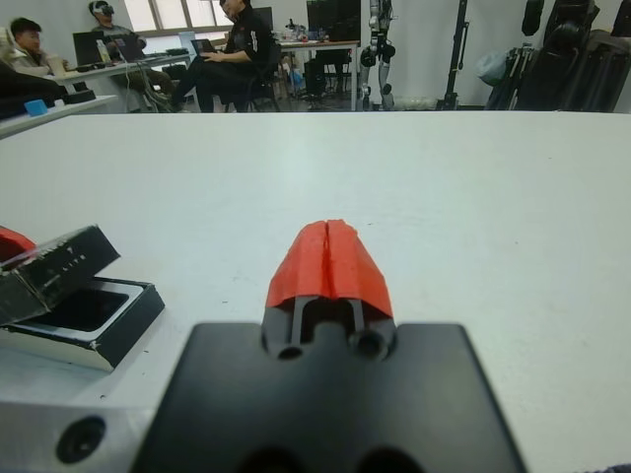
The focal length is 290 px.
Input: From where the camera stands, is the spot at [27, 386] or the spot at [454, 161] closer? Return JSON.
Output: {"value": "spot at [27, 386]"}
Input: Point to any box, then give the depth in metres. Return JSON.
Output: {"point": [93, 320], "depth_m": 0.16}
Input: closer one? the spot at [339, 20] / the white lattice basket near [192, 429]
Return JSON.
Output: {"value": null}
